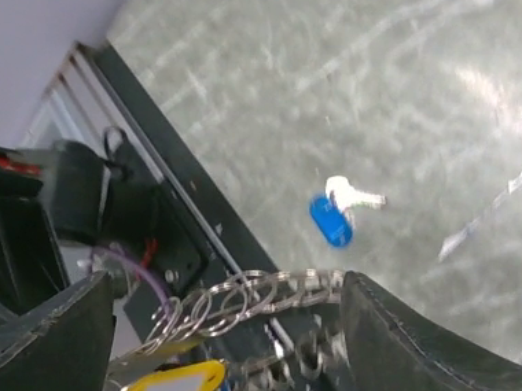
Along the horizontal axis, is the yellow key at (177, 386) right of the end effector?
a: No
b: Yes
a
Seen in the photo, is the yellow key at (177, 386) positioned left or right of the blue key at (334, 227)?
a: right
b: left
b
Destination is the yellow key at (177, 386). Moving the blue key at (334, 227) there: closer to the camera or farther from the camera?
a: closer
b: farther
a
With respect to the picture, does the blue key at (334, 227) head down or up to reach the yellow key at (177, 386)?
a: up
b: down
b
